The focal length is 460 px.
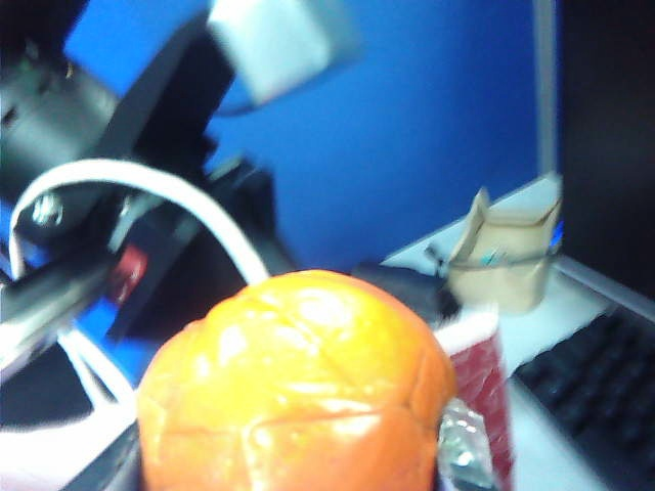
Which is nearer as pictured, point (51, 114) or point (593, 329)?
point (51, 114)

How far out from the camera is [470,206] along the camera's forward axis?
1.993ft

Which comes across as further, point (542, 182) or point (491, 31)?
point (542, 182)

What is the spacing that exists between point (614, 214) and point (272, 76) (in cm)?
22.9

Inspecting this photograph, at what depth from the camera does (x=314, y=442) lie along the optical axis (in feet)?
0.274

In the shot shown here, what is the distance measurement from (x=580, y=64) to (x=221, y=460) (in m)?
0.240

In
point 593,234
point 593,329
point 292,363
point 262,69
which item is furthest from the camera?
point 593,329

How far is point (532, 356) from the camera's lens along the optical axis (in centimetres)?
40.1

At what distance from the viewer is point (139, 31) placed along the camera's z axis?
0.367 meters

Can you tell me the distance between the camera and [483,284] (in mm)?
489

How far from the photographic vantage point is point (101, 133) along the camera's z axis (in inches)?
5.73

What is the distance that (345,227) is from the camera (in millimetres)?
549

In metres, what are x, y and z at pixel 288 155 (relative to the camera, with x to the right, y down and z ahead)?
(-0.046, -0.090, 0.475)

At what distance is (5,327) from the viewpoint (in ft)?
0.351

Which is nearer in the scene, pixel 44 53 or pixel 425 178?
pixel 44 53

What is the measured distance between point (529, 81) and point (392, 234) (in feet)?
0.780

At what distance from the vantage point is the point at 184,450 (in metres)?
0.086

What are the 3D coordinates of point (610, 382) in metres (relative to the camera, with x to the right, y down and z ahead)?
(0.213, 0.106, 0.359)

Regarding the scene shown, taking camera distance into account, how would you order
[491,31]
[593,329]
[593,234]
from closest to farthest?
1. [593,234]
2. [593,329]
3. [491,31]

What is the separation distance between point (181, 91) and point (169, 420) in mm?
92

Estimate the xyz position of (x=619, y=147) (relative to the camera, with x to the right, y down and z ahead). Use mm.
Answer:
(145, -49, 237)

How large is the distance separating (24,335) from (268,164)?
376 millimetres

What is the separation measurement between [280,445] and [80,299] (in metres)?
0.074
